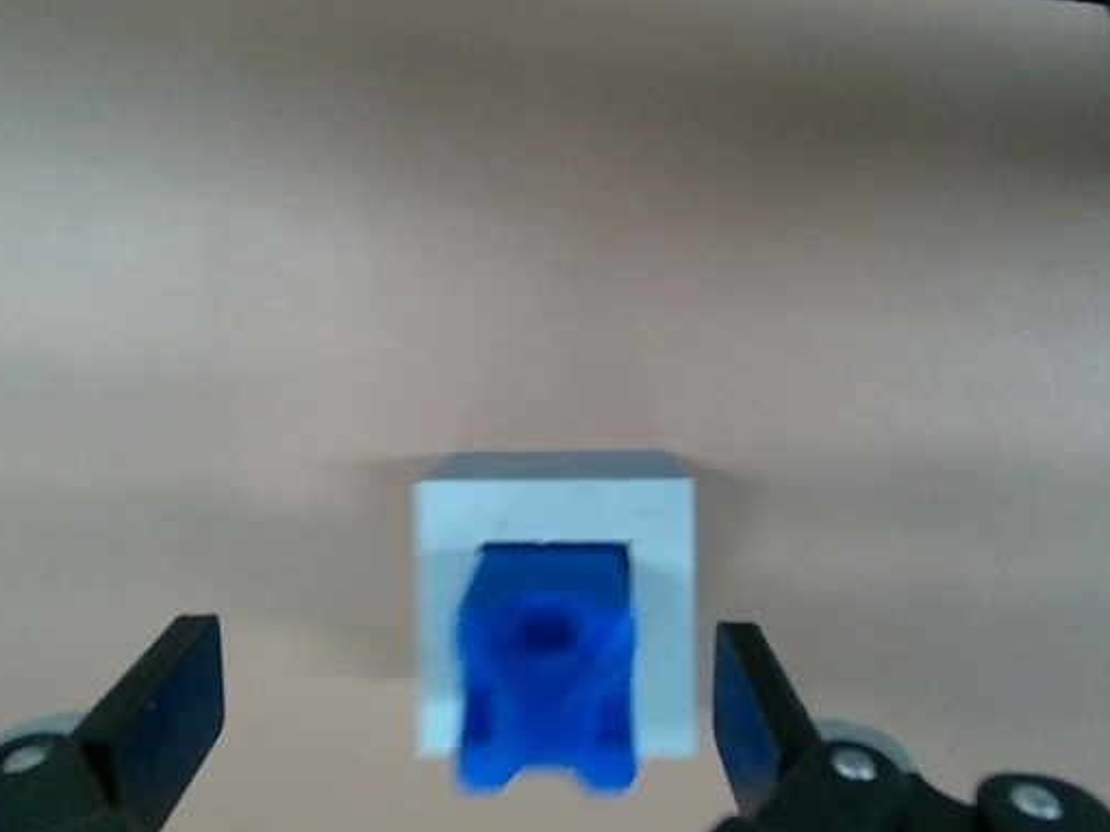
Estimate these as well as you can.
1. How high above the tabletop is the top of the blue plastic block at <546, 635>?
5.7 in.
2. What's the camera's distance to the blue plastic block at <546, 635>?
8.6 in.
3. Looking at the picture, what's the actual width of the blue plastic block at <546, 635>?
1.7 in.
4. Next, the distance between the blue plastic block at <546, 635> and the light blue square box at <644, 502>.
2.9 in.
